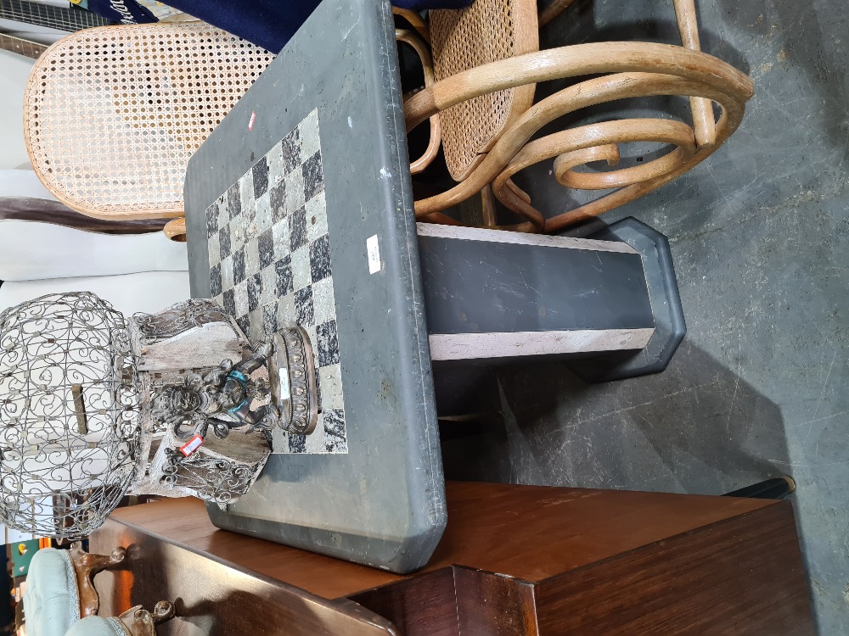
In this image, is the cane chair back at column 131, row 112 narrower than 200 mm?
nope
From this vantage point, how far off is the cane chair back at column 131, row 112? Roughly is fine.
1.78 m
